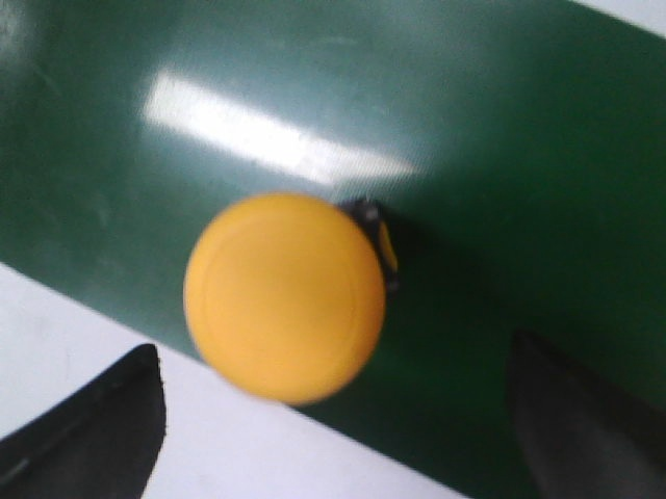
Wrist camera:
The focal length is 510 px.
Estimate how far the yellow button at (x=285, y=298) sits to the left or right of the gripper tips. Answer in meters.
left by 0.012 meters
